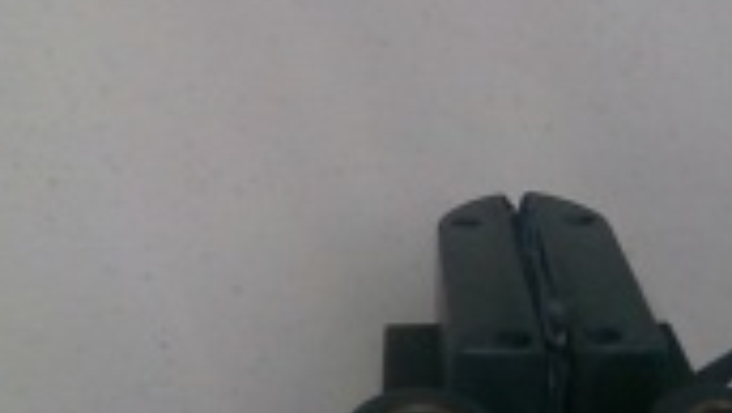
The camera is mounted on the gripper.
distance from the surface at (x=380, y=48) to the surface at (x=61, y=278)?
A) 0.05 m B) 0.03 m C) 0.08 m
A
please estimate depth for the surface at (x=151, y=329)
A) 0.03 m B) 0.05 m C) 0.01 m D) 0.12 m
D
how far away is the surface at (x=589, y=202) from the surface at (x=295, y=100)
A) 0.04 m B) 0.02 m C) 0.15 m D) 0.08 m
A
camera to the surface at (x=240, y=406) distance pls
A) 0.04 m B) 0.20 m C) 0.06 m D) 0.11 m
D
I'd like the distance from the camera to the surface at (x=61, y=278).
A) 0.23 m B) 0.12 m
B
